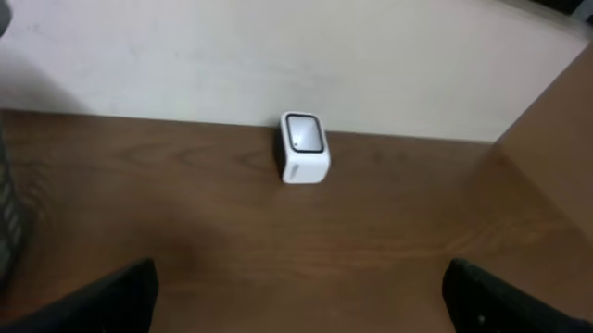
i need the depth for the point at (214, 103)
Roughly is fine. about 581 mm
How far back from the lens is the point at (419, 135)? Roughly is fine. about 851 mm
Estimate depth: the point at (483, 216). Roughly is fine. about 701 mm
